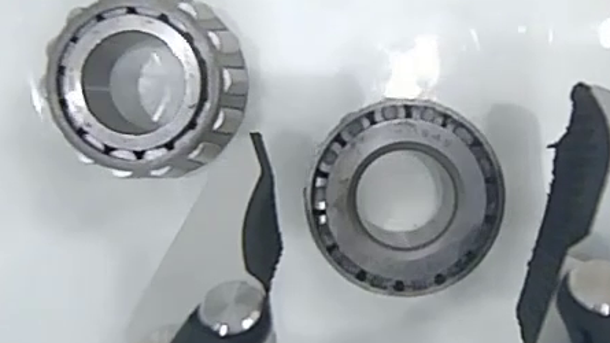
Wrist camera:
The tapered roller bearing at [402, 195] is roughly 38 mm across.
